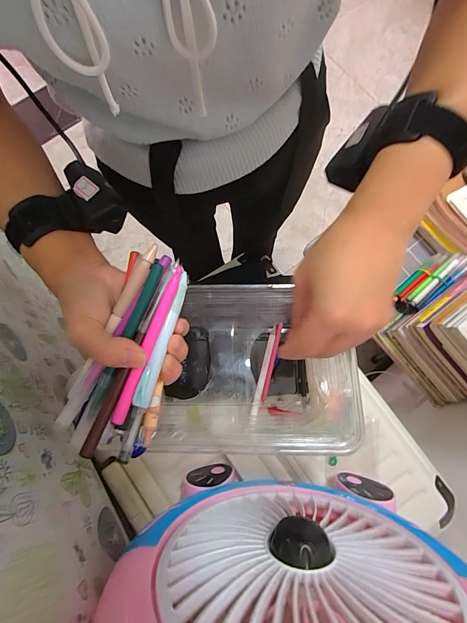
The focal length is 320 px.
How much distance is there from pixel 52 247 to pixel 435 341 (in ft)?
1.939

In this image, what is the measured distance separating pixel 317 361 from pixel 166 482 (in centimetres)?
21.3

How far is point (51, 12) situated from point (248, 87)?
13.8cm

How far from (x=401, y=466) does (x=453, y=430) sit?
1.121 ft

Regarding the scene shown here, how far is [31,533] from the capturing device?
203 mm

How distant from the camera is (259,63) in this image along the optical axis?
21.8cm

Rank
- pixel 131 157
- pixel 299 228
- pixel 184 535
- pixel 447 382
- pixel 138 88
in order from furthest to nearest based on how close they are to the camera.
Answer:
pixel 299 228 > pixel 447 382 > pixel 131 157 > pixel 184 535 > pixel 138 88

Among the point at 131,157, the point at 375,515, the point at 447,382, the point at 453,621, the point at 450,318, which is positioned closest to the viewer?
the point at 453,621

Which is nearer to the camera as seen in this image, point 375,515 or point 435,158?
point 435,158

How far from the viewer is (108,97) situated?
20.0cm

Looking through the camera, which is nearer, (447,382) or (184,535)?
(184,535)

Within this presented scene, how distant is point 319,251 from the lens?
0.733 ft

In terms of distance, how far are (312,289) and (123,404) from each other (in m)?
0.151

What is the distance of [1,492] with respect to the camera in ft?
0.644

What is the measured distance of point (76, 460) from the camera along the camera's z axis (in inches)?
11.70

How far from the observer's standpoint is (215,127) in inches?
10.80

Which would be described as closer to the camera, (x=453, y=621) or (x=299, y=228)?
(x=453, y=621)

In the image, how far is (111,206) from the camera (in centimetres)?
25.7

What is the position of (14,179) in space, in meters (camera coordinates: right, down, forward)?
(-0.192, -0.116, 0.270)

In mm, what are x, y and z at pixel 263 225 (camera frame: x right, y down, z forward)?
(69, -203, 739)

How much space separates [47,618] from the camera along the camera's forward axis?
190 mm

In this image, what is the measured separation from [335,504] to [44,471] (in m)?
0.240

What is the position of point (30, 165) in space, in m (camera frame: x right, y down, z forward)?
(-0.185, -0.134, 0.280)
